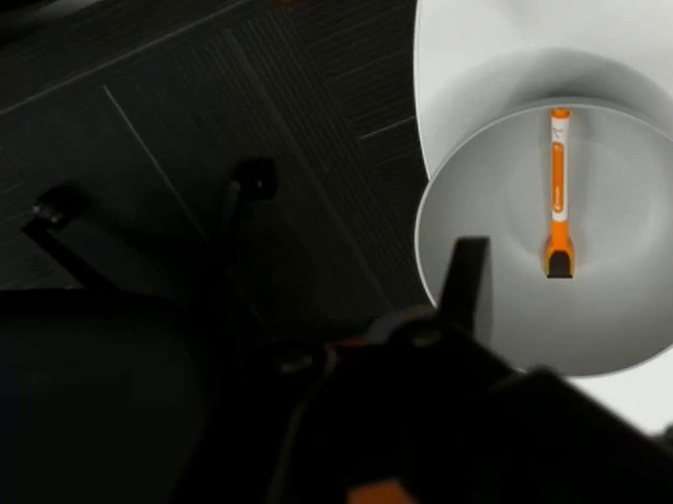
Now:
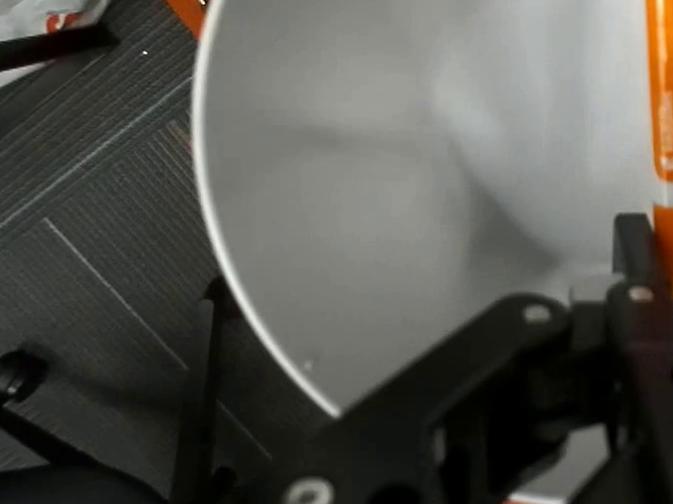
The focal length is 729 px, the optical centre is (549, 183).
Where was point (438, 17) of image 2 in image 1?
[512, 149]
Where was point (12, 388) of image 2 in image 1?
[54, 218]
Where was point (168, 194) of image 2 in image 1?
[213, 87]
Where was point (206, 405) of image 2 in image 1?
[223, 263]
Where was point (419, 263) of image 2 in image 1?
hidden
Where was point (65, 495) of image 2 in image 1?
[138, 314]
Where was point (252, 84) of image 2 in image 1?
[442, 186]
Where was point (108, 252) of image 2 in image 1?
[153, 123]
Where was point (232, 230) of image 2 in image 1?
[423, 239]
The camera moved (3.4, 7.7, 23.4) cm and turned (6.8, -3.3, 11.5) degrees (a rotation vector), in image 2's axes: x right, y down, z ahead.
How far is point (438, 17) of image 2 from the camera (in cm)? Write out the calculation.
In image 1: (512, 149)
Lens distortion: small
With the camera's turn undone = (512, 149) rotated by (-6.8, 3.3, -11.5) degrees = (556, 239)
Parallax in y = 239 - 17 = 222 px
Pixels from centre = 239 - 183 = 56 px
Depth = (focal length * move down - pixels from centre * move ahead) / parallax = (729 * 7.7 - 56 * 23.4) / 222 = (5613.3 - 1310.4) / 222 = 4302.9 / 222 = 19.4 cm
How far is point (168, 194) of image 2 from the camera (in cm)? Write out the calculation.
In image 1: (213, 87)
Lens distortion: small
With the camera's turn undone = (213, 87) rotated by (-6.8, 3.3, -11.5) degrees = (260, 237)
Parallax in x = 260 - 168 = 92 px
Pixels from centre = 260 - 549 = -289 px
Depth = (focal length * move right - pixels from centre * move ahead) / parallax = (729 * 3.4 - (-289) * 23.4) / 92 = (2478.6 - (-6762.6)) / 92 = 9241.2 / 92 = 100.4 cm
